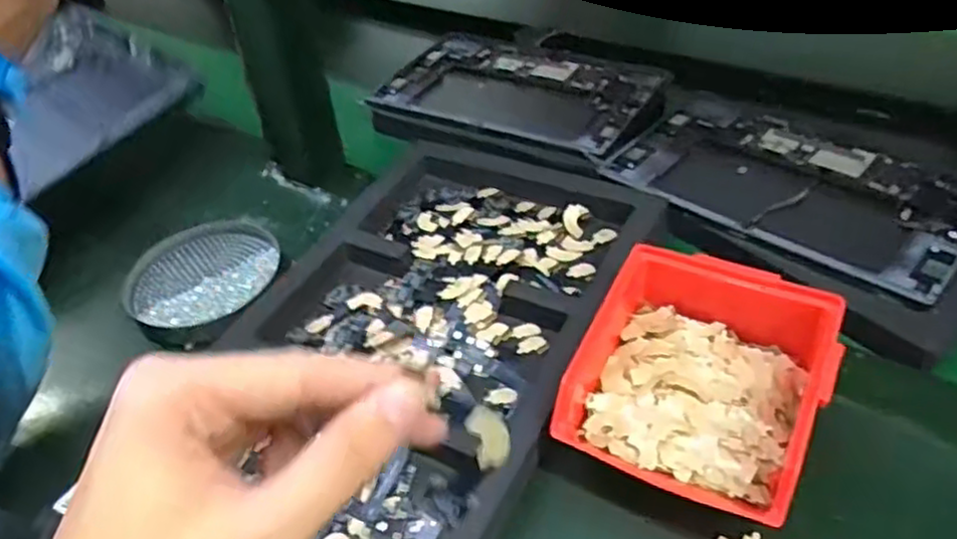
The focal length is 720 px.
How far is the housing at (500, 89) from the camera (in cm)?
71.3
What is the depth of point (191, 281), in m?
0.56
